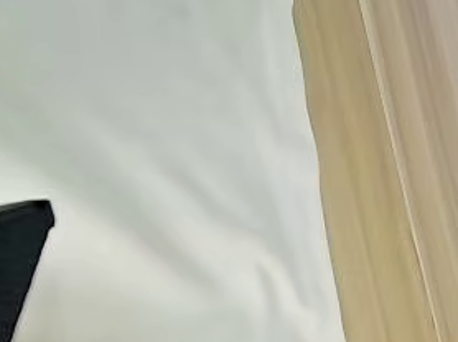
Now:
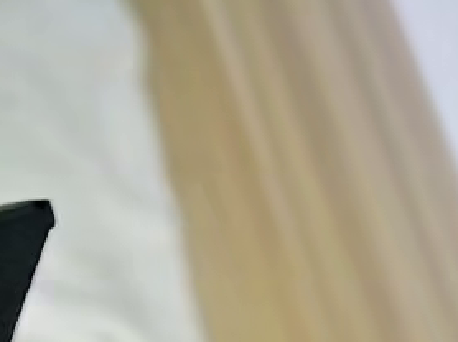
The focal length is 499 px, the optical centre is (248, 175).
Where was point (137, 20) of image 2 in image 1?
out of view
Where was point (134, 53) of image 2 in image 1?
out of view
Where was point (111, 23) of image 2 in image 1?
out of view
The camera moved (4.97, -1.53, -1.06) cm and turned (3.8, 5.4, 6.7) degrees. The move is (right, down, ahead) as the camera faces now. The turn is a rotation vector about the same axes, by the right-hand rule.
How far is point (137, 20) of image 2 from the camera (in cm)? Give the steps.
In image 1: out of view, so can't triangulate
Depth ≈ 29.9 cm
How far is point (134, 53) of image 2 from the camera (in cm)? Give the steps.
In image 1: out of view, so can't triangulate
Depth ≈ 28.4 cm
